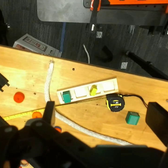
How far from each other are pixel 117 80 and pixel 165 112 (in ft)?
1.552

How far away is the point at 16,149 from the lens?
0.342ft

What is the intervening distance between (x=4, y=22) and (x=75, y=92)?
107.2 cm

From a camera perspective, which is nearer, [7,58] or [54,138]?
[54,138]

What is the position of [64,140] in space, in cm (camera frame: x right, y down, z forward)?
(-1.1, 3.0, 9.0)

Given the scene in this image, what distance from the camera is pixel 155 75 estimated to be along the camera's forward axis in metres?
0.986

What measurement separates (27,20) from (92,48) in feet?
1.906

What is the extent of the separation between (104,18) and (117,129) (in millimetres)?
417

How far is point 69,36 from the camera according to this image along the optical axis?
1407 millimetres

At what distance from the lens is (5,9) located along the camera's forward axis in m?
1.295

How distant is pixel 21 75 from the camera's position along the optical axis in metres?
0.594

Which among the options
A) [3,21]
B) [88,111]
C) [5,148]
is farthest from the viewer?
[3,21]

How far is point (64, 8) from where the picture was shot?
1.766 feet

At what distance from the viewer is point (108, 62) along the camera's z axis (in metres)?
1.488

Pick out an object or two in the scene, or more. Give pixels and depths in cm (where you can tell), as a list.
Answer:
- green block (132, 118): 63.7 cm
- wooden tray (81, 91): 61.6 cm
- yellow block (93, 90): 60.0 cm
- black-and-yellow tape measure (115, 103): 60.4 cm
- reddish ring (18, 97)

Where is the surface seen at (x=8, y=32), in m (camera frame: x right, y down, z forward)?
(-0.620, -0.429, 1.367)

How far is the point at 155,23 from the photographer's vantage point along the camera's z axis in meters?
0.562

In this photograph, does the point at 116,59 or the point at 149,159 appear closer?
the point at 149,159
